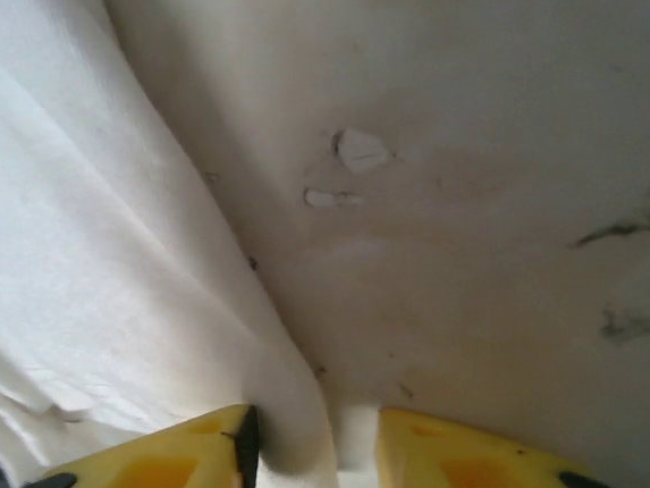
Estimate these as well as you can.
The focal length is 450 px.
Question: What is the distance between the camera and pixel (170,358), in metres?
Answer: 0.103 m or so.

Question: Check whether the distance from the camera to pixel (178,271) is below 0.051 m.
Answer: no

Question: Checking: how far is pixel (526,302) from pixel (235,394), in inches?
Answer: I'd say 2.5 in.

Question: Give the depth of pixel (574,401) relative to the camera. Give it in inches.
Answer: The camera is 2.6 in from pixel (574,401).

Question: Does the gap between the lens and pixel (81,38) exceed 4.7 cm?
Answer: yes

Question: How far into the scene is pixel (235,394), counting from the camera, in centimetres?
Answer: I'd say 9.8 cm.

